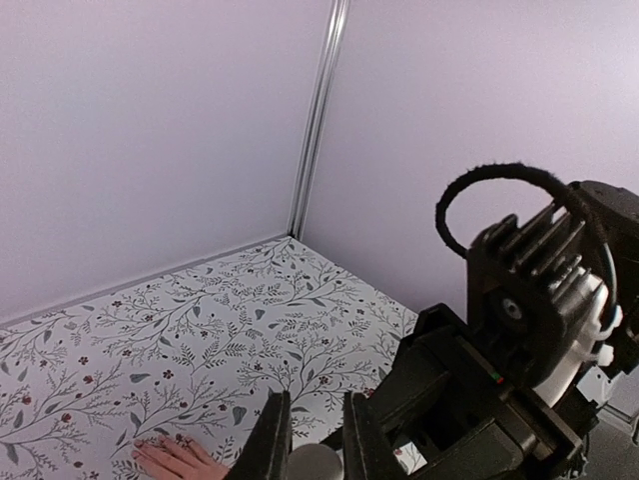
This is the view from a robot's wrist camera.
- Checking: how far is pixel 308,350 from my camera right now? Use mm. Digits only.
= 563
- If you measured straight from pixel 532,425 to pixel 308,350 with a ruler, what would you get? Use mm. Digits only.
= 488
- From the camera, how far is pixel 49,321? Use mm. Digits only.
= 457
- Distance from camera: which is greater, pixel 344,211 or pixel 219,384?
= pixel 344,211
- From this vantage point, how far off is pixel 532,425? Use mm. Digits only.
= 101
